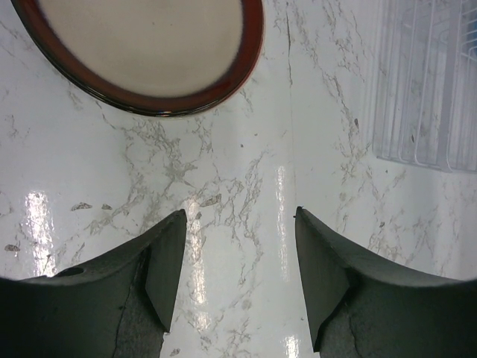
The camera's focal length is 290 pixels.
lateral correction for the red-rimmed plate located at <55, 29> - left
